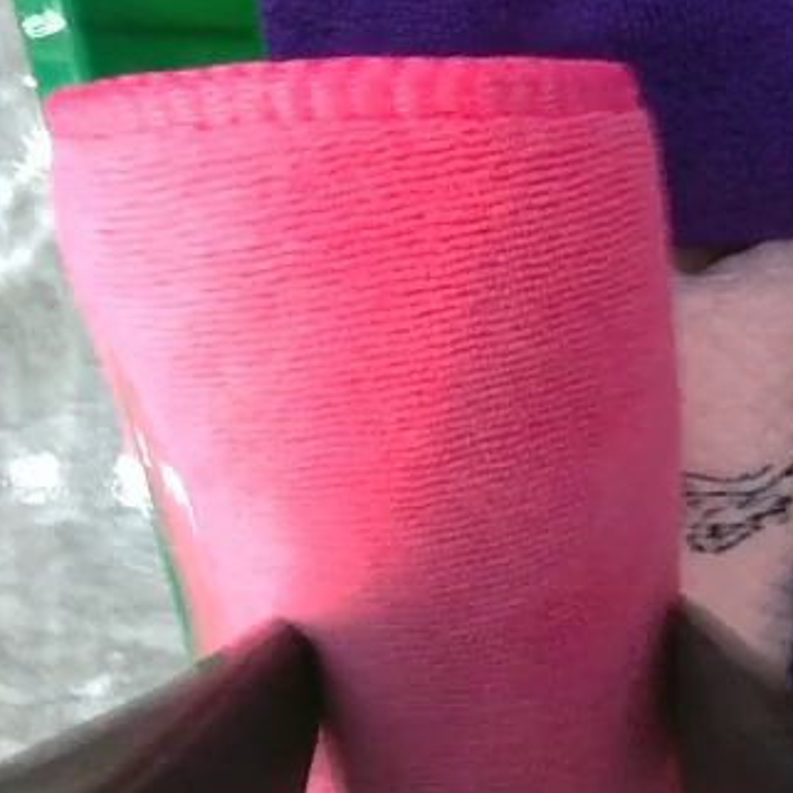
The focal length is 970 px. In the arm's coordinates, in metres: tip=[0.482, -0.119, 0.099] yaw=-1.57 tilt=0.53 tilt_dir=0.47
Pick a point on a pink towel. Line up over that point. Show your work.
Pink towel: at (369, 282)
Where the gripper would land: (494, 621)
Offset right in the picture ~ -0.004 m
Offset up in the picture ~ 0.057 m
Picture right, in the arm's axes = (cos(yaw), sin(yaw)) = (cos(-1.57), sin(-1.57)) = (0.001, -1.000)
Picture up, in the arm's axes = (-sin(yaw), cos(yaw)) = (1.000, 0.001)
Move = offset right * picture right + offset up * picture up = -0.004 * (0.001, -1.000) + 0.057 * (1.000, 0.001) = (0.057, 0.004) m
Goal = tip + move = (0.482, -0.119) + (0.057, 0.004) = (0.539, -0.115) m
Distance to move = sqrt(0.057**2 + 0.004**2) = 0.057 m
Lined up before moving (within 0.02 m)? 0.057 >= 0.02, so no
